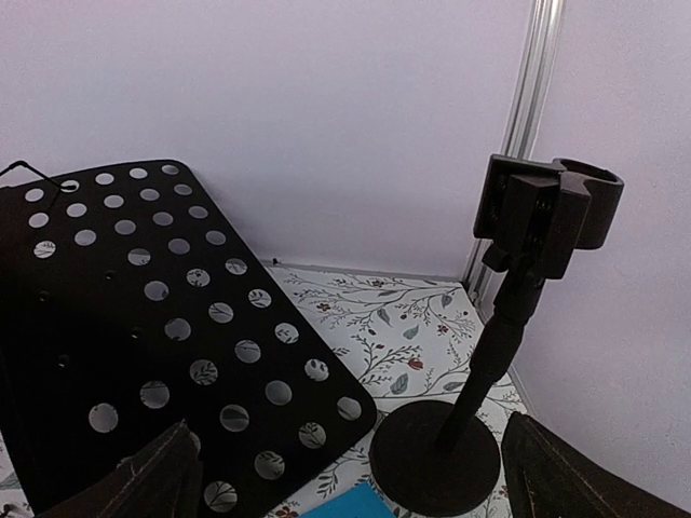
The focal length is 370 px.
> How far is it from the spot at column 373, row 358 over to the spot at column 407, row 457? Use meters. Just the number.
0.124
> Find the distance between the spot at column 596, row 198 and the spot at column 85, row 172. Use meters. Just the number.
0.470
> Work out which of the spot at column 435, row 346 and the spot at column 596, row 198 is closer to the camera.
spot at column 596, row 198
